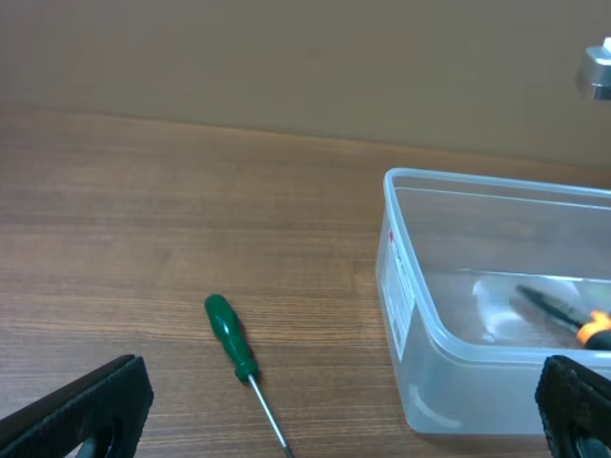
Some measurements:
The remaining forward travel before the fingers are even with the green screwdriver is 158 mm.
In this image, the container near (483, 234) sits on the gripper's right.
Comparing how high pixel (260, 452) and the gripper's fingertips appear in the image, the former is lower.
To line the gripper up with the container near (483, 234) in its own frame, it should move 121 mm right and 96 mm down.
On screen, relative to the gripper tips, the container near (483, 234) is higher.
